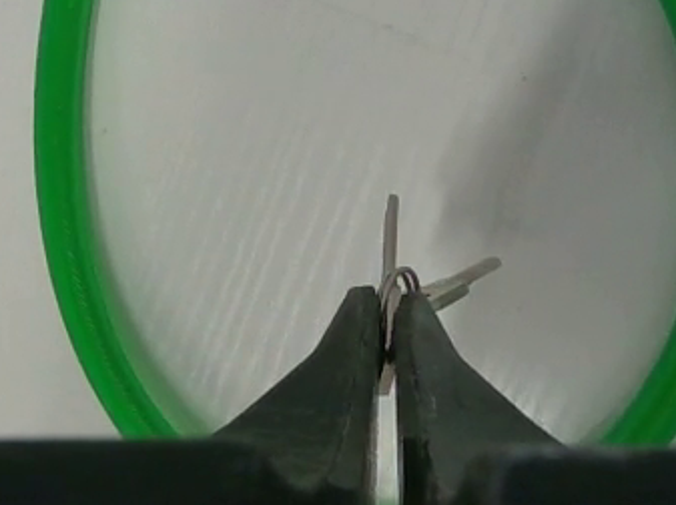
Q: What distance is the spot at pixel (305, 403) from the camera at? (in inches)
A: ~3.6 in
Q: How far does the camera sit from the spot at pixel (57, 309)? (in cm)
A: ~23.8 cm
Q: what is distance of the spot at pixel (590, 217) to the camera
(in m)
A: ~0.180 m
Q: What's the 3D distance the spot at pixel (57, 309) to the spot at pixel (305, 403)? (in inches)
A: ~6.6 in
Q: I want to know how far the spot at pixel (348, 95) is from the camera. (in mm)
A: ~197 mm
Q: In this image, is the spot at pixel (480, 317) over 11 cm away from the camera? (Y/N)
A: Y
